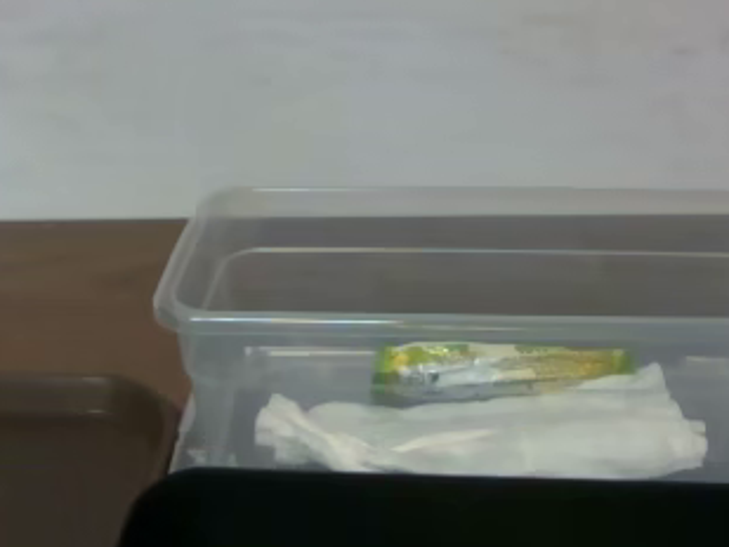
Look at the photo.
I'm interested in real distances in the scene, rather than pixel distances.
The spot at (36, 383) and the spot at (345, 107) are 0.311 m apart.
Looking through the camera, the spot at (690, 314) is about 0.417 m away.
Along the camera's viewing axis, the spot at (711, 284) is 0.409 m out.
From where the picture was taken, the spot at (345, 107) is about 0.588 m away.
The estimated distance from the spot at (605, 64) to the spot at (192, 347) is 0.423 m.
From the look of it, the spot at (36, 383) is 0.389 m from the camera.
